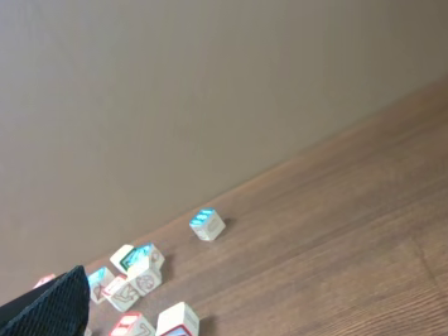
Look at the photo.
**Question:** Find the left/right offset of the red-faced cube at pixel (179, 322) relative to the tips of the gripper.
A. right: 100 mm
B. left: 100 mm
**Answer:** B

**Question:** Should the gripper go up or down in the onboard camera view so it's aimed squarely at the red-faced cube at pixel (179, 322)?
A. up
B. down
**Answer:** B

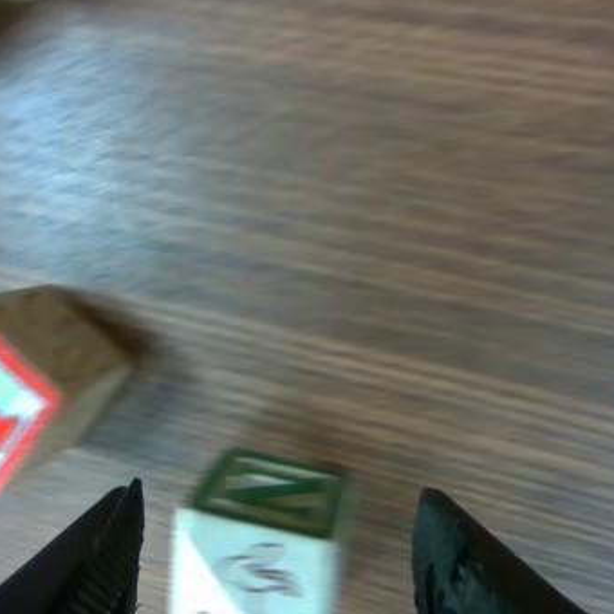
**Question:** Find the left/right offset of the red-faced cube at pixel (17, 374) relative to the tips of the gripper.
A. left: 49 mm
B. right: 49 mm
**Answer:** A

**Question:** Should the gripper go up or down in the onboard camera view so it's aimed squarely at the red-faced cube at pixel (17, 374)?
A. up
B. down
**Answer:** A

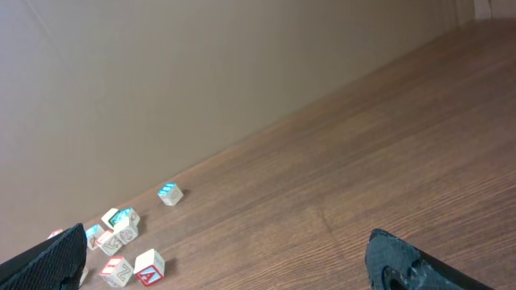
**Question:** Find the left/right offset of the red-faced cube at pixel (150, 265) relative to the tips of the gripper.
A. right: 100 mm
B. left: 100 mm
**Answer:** B

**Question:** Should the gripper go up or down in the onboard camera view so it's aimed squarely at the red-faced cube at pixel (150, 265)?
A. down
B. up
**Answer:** A

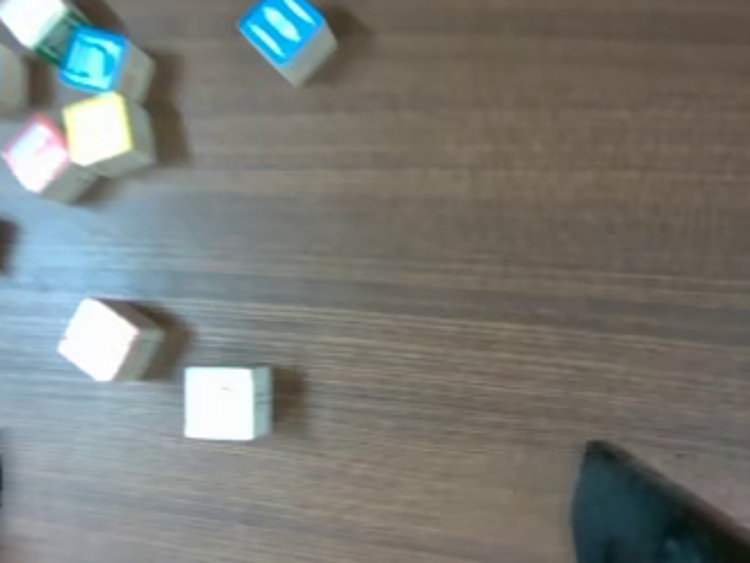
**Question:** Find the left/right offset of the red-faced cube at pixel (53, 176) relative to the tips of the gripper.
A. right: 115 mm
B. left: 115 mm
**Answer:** B

